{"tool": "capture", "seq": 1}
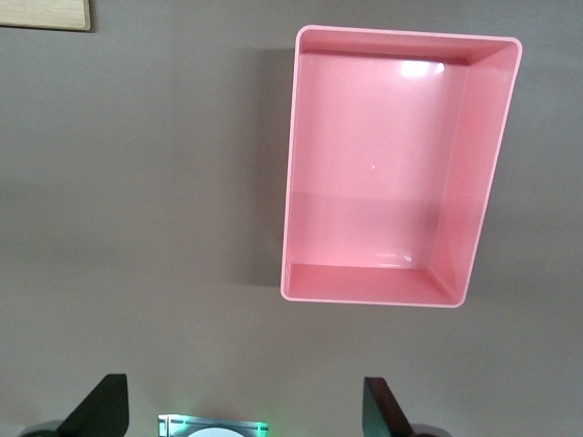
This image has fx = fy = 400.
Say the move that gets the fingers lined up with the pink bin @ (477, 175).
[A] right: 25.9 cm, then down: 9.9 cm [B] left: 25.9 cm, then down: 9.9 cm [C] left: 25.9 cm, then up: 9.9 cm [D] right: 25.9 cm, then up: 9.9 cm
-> [D] right: 25.9 cm, then up: 9.9 cm
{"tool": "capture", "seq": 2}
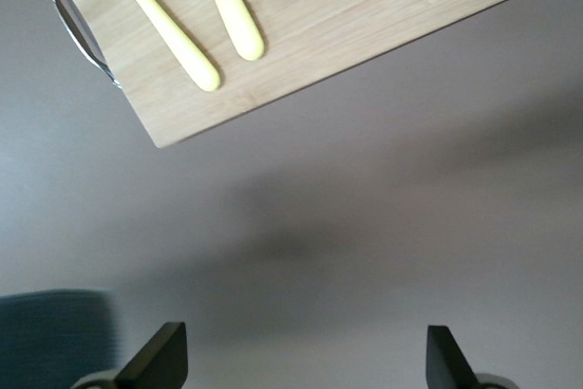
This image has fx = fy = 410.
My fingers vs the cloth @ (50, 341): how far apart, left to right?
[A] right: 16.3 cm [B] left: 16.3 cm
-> [B] left: 16.3 cm
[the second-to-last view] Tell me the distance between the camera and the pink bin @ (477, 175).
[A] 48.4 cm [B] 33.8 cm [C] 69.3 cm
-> [A] 48.4 cm
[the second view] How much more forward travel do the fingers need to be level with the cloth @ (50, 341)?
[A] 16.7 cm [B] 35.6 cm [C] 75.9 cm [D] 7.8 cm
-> [D] 7.8 cm
